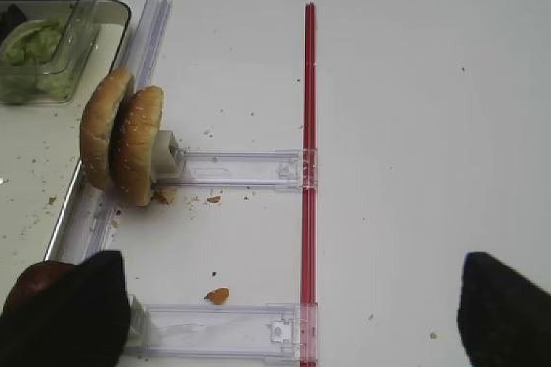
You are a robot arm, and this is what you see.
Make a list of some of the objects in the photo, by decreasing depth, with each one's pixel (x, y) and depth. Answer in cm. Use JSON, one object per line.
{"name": "clear plastic rail", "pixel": [295, 170], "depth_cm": 41.0}
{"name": "clear plastic rail", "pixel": [270, 333], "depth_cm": 32.9}

